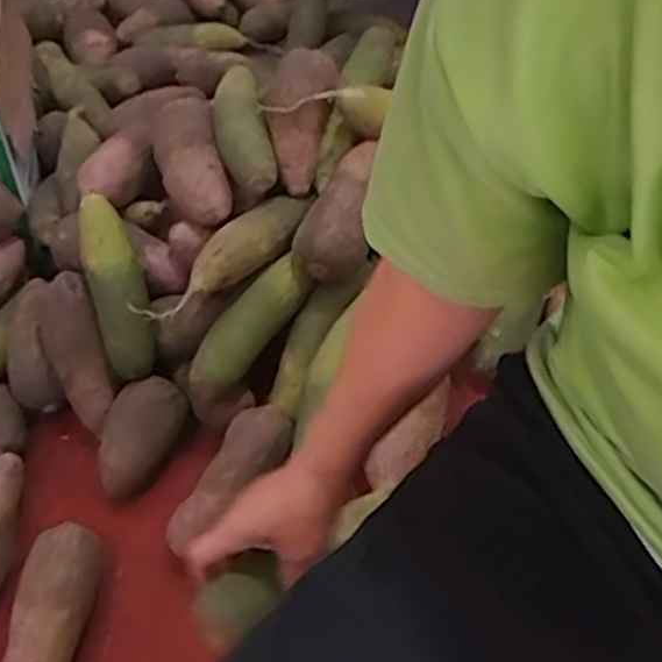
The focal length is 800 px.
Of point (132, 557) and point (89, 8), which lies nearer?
point (132, 557)

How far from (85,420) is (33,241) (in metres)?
0.279

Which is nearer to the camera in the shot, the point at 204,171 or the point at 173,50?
the point at 204,171

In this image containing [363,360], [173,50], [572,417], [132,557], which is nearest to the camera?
[572,417]

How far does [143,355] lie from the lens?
82.8cm

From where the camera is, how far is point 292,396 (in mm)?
825

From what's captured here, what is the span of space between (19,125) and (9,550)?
50.0 cm

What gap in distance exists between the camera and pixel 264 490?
557 millimetres

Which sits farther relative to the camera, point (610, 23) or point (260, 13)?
point (260, 13)

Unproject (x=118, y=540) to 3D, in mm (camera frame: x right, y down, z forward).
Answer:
(-207, 203, 774)

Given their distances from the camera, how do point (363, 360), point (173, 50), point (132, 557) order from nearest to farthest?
point (363, 360) < point (132, 557) < point (173, 50)

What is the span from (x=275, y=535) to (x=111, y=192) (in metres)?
0.489

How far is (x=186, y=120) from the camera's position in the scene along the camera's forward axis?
913 mm

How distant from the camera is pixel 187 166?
828mm

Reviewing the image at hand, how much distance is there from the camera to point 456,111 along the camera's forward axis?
0.282 meters

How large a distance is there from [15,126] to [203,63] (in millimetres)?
376

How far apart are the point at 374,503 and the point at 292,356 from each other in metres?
0.195

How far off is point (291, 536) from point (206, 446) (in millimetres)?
323

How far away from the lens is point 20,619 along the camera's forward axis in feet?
2.243

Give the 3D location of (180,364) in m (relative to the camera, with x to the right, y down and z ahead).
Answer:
(-0.164, 0.037, 0.873)

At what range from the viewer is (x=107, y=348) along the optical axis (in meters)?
0.800

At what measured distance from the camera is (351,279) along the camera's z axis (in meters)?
0.845

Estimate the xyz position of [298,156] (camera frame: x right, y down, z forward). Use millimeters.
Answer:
(-36, -192, 877)
